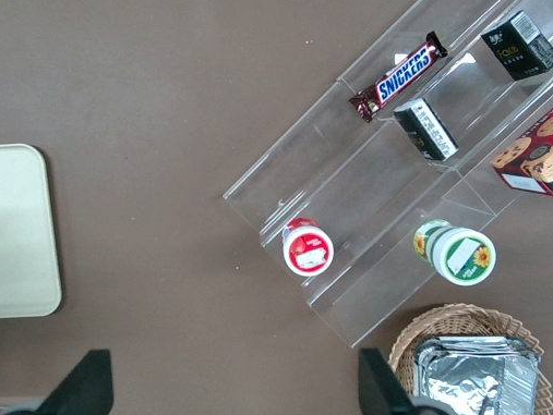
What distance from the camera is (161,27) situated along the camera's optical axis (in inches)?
22.90

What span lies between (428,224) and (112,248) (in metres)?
0.437

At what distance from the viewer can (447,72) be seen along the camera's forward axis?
1.761ft

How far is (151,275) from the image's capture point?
2.088 feet

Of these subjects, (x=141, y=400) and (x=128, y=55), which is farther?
(x=141, y=400)

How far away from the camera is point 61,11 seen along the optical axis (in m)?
0.577

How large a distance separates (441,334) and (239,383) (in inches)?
12.09

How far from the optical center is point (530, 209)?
0.632 m

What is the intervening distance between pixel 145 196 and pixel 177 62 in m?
0.193

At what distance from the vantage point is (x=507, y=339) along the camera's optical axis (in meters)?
0.611

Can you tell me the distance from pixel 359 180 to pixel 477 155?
172 millimetres

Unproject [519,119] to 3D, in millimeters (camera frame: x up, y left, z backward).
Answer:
(90, -247, -448)

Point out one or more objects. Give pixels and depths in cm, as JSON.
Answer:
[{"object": "tray", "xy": [7, 229], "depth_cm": 62.0}]

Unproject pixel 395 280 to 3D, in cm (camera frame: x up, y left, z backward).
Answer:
(-10.0, -16.2, -59.7)

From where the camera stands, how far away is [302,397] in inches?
26.26

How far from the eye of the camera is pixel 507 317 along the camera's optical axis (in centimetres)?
61.5

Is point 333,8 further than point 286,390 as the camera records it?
No

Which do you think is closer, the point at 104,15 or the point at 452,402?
the point at 104,15
